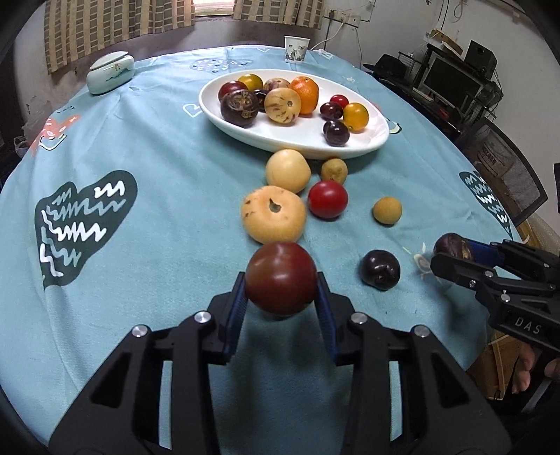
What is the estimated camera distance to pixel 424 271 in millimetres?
158

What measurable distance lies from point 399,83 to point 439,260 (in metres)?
1.254

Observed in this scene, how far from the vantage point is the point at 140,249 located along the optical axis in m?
0.135

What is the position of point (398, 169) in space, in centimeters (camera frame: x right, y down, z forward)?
(15.3, -6.7, 24.1)

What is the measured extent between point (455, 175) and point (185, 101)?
45.6 centimetres

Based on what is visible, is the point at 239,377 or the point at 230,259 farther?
the point at 230,259

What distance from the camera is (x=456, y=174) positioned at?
0.873ft

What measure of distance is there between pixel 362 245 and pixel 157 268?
0.157m

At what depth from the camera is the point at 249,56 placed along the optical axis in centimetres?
47.1

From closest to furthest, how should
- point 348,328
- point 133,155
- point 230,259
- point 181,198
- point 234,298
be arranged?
point 348,328, point 234,298, point 230,259, point 181,198, point 133,155

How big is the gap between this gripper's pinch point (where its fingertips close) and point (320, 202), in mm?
67

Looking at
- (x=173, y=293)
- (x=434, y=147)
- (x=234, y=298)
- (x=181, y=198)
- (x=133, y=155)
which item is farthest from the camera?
(x=434, y=147)

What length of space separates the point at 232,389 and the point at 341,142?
0.249 m

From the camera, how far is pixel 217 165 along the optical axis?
0.196 m

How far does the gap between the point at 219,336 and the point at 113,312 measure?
9.8 cm

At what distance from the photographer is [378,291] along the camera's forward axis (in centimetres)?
14.3

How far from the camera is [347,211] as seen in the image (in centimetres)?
18.6

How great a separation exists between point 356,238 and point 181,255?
0.136 m

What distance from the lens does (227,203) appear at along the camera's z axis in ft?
0.560

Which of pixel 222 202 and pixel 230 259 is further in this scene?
pixel 222 202

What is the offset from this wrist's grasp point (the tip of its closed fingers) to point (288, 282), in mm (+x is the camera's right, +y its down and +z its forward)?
(4, -7, -34)

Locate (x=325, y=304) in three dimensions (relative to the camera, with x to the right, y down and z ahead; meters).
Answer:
(0.020, 0.037, 0.090)

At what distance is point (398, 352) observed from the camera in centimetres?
6.1

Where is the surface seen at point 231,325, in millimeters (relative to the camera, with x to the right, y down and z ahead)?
(-19, 41, 78)

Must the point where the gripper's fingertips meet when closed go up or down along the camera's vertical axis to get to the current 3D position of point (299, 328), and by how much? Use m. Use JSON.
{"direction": "down", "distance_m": 0.031}

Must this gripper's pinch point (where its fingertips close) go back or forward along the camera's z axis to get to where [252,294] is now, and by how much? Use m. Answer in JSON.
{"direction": "back", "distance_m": 0.029}
